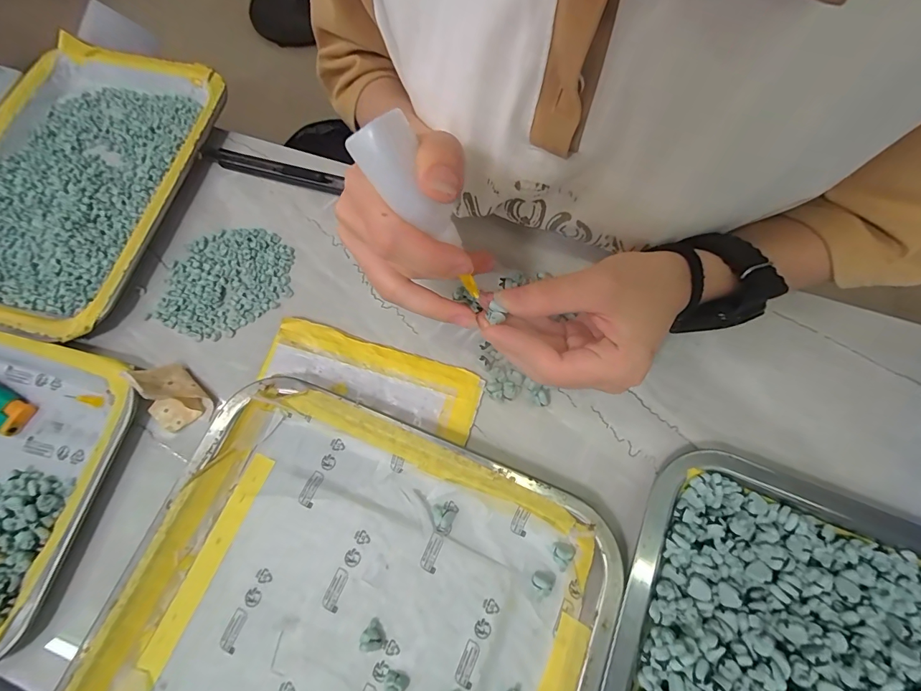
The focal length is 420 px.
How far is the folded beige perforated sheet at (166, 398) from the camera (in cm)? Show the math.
Edges: (131, 369), (174, 433)
Actual size: about 5.2 cm
Apparent size = sqrt((174 - 131)^2 + (433 - 369)^2) = 77 px
Depth = focal length * actual size / apparent size = 420 * 5.2 / 77 = 28.4 cm
